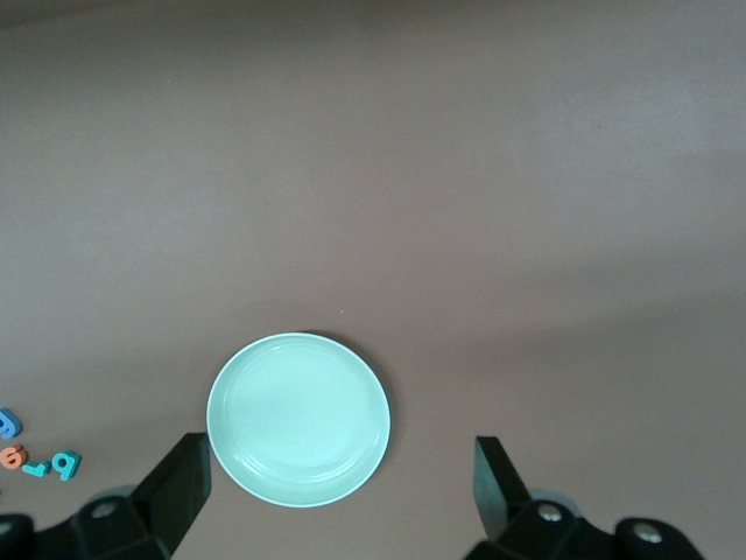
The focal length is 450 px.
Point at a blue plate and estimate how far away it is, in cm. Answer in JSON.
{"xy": [298, 420], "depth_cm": 50.9}
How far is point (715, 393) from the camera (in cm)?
48.8
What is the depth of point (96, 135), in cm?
48.0
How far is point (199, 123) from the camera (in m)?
0.474
